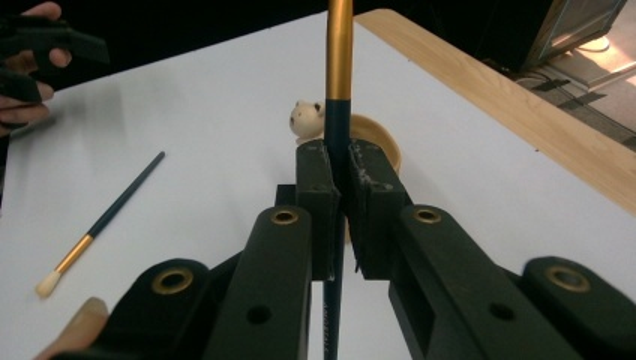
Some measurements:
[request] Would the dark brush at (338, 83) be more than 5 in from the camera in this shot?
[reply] no
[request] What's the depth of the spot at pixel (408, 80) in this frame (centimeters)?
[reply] Depth: 41.0 cm.
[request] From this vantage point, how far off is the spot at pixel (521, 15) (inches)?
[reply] 48.6 in, roughly.
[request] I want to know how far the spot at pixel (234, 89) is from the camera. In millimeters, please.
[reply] Around 423 mm.
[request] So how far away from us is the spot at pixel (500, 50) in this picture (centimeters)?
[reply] Its depth is about 137.3 cm.
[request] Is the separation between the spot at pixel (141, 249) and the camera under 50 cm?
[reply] yes
